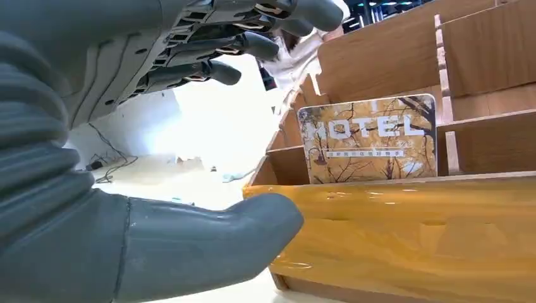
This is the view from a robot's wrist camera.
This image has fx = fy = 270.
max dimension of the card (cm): 5
